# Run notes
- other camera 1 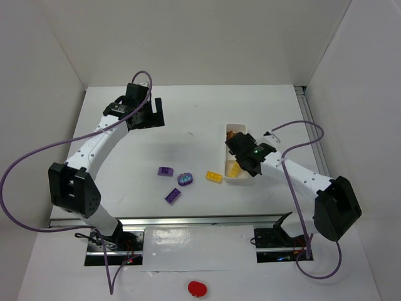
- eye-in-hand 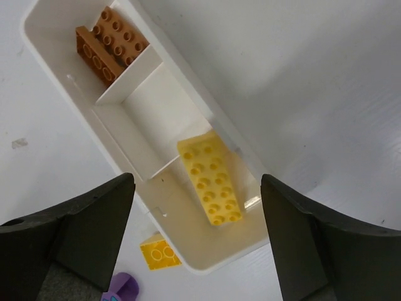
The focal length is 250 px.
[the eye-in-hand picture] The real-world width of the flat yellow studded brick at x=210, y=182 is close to 1.3 in.
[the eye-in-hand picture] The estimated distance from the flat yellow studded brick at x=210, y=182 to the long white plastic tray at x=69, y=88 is 5.9 in.
